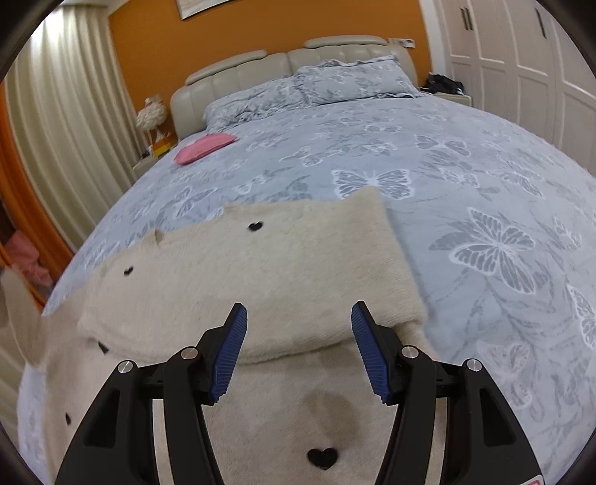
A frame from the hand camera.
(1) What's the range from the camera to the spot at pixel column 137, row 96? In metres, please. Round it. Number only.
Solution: 1.36
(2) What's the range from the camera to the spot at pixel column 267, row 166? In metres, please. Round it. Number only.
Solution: 0.48
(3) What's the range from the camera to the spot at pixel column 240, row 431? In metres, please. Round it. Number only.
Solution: 0.12
